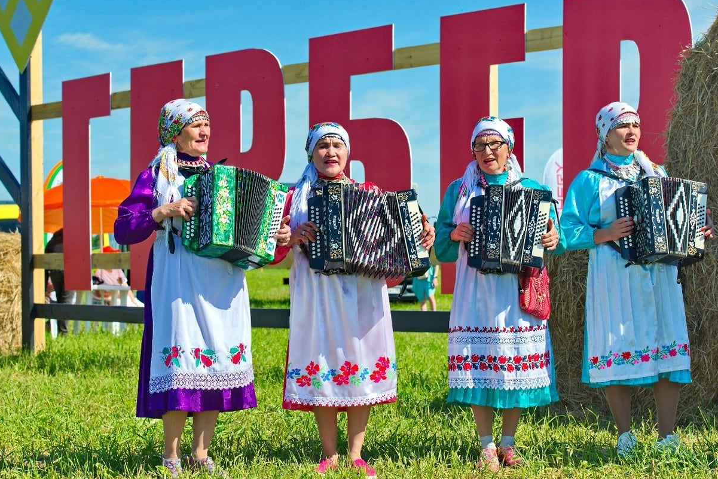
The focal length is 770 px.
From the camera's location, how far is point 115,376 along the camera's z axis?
7.02 meters

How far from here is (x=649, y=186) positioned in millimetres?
3927

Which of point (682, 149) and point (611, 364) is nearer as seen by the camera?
point (611, 364)

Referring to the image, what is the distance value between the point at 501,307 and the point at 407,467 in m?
0.96

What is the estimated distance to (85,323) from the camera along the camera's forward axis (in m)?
11.0

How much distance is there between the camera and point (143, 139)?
26.5 feet

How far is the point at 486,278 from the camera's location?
154 inches

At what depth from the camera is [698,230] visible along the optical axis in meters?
4.10

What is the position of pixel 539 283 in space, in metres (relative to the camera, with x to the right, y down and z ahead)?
(0.91, 0.22, 3.91)

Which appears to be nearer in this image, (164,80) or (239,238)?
(239,238)

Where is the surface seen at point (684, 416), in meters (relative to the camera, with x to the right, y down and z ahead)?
(2.13, 1.16, 5.06)

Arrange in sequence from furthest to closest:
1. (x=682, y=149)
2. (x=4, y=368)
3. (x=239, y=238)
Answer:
1. (x=4, y=368)
2. (x=682, y=149)
3. (x=239, y=238)

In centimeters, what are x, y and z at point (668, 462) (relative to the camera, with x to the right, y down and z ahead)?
(154, 111, 385)

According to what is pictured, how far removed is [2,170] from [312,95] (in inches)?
160

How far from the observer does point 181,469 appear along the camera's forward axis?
12.5 ft

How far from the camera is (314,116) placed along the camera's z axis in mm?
7076

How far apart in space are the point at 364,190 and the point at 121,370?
454 cm

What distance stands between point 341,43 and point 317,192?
358 cm

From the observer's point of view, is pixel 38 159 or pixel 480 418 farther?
pixel 38 159

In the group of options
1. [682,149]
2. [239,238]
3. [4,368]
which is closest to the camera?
[239,238]

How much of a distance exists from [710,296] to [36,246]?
22.7ft

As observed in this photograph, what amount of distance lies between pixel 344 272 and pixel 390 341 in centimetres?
44

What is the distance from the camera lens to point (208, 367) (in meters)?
3.71
